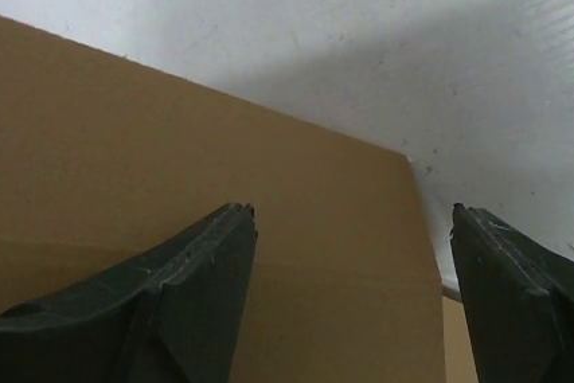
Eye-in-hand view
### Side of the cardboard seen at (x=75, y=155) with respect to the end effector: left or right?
Left.

